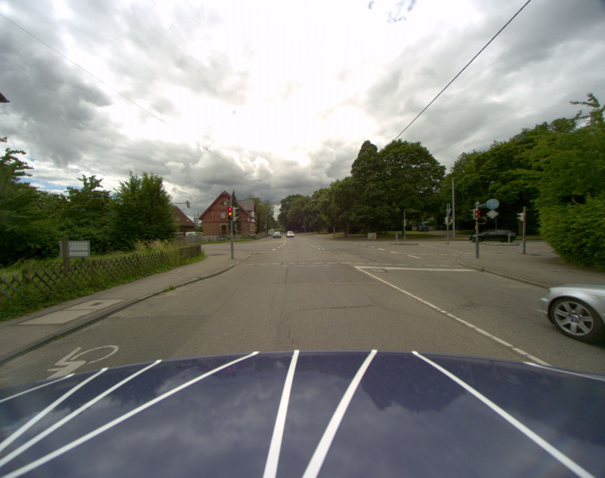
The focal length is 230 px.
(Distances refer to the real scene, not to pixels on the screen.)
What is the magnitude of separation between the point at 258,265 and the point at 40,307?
789 cm

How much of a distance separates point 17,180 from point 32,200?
2.89 metres

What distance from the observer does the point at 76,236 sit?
16.5 metres

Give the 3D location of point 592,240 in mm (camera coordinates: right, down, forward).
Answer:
(11270, 67, 9205)

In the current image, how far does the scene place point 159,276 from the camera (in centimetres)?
898

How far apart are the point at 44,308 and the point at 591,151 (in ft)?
69.5

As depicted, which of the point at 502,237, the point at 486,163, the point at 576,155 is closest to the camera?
the point at 576,155

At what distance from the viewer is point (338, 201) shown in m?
43.1

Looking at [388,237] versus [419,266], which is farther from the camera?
[388,237]

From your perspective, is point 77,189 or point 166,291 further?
point 77,189

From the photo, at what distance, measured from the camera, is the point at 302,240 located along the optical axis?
34.0 meters

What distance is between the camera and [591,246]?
946 cm

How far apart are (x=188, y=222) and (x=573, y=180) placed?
69.0 meters

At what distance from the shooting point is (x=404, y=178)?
3644 centimetres

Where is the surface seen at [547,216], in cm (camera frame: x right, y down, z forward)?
(1228, -114, 1180)

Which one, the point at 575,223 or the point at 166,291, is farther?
the point at 575,223

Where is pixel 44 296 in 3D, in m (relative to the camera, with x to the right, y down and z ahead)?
(-5.88, 1.30, 5.10)

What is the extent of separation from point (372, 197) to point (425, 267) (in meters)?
29.9

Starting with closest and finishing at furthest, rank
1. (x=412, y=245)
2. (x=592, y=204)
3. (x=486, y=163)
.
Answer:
(x=592, y=204) < (x=412, y=245) < (x=486, y=163)

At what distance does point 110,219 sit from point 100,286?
1476 cm

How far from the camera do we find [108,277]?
6.87m

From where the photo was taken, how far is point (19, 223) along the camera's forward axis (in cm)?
1372

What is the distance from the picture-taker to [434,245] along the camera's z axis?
21763 millimetres
